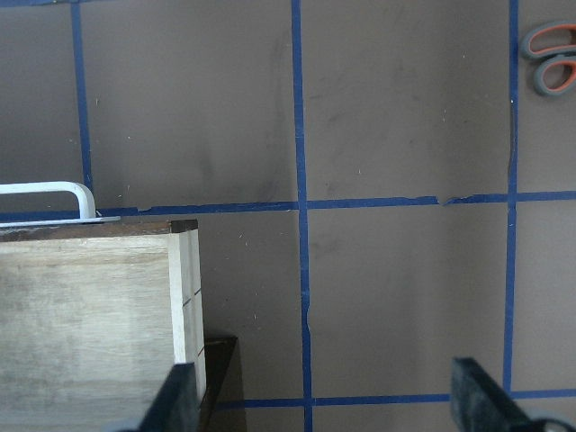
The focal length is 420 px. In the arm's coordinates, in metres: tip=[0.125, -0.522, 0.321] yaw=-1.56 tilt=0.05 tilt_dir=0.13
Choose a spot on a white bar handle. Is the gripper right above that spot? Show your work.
White bar handle: pixel (85, 197)
Spot straight below the gripper: (304, 253)
Error right in the picture ≈ -0.175 m
Error up in the picture ≈ 0.068 m
Picture right, in the arm's axes = (cos(yaw), sin(yaw)) = (cos(-1.56), sin(-1.56)) = (0.011, -1.000)
Picture up, in the arm's axes = (-sin(yaw), cos(yaw)) = (1.000, 0.011)
Move = error right * picture right + error up * picture up = -0.175 * (0.011, -1.000) + 0.068 * (1.000, 0.011) = (0.066, 0.176) m
Target = tip + move = (0.125, -0.522) + (0.066, 0.176) = (0.191, -0.346) m
Length of the move = sqrt(0.066^2 + 0.176^2) = 0.188 m
Lined up (within 0.02 m)? 0.188 >= 0.02, so no
